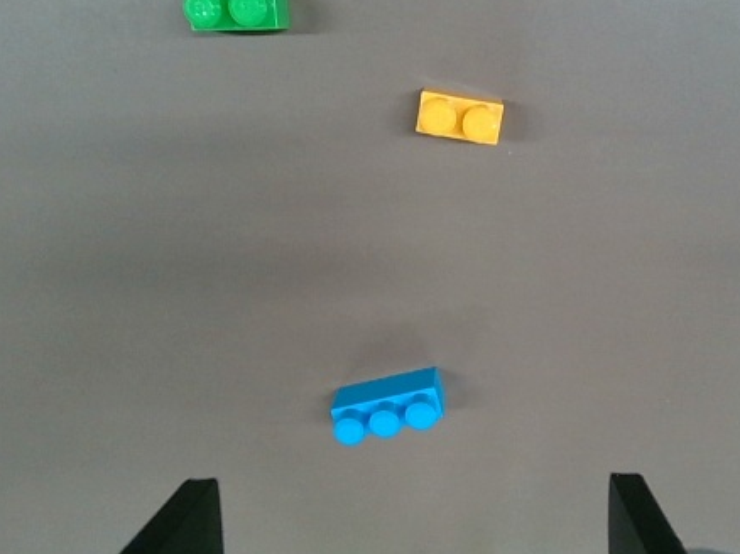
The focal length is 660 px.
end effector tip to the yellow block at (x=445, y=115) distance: 35.5 cm
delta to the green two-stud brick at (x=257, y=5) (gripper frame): left: 13.0 cm / up: 19.9 cm / forward: 30.6 cm
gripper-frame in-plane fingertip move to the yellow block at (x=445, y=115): left: 0.1 cm / up: 12.6 cm
